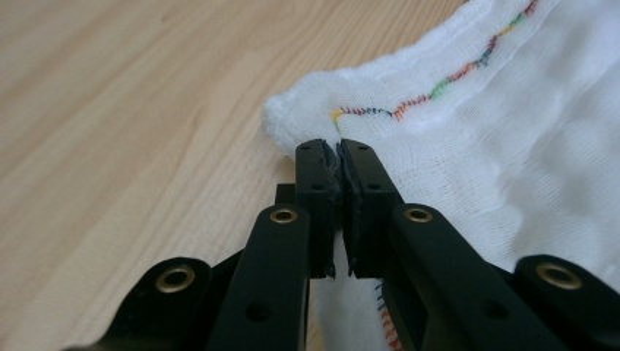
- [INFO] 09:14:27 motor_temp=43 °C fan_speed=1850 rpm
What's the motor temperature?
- 43 °C
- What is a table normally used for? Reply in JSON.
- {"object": "table", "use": "providing a flat surface to put things on"}
- Work out whether the surface at (67, 309) or the surface at (62, 98) is the more distant one.
- The surface at (62, 98).
- distance camera the cloth at pixel (512, 146)
Give it in metres. No need to be exact.
- Roughly 0.11 m.
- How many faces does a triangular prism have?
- Five faces
- I'd like the distance from the camera to the stitching at pixel (439, 88). Give it in metres. No need to be exact.
- Roughly 0.13 m.
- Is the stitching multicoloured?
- Yes, it's multicoloured.
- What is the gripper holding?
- The gripper is pinching the edge of a white cloth.
